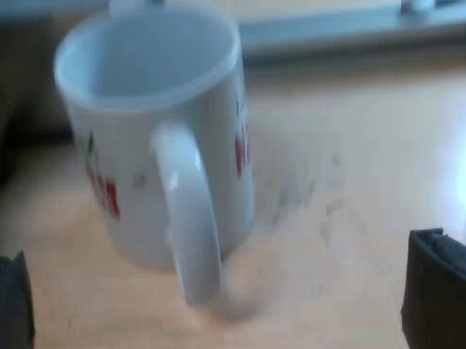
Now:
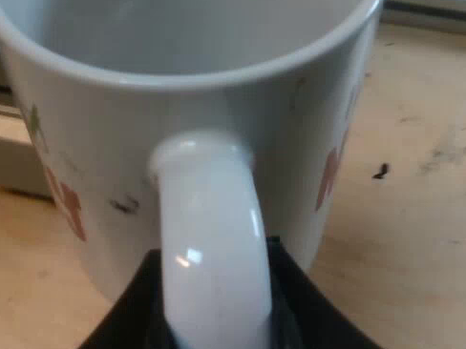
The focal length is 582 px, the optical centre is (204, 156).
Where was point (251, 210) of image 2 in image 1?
moved
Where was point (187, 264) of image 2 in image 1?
moved
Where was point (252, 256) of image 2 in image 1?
moved
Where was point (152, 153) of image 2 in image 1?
moved
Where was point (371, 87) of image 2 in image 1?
hidden
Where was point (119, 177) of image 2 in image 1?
moved
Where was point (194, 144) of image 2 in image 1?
moved
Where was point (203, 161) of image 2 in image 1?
moved
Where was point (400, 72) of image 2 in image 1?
[252, 116]
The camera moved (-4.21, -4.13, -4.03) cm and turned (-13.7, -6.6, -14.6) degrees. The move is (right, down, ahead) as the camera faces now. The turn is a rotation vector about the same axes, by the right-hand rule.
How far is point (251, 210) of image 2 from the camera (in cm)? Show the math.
Same point in image 1: it moved, so can't triangulate
Estimated depth ~ 8.8 cm
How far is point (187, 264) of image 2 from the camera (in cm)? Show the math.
Same point in image 1: it moved, so can't triangulate
Estimated depth ~ 8.0 cm
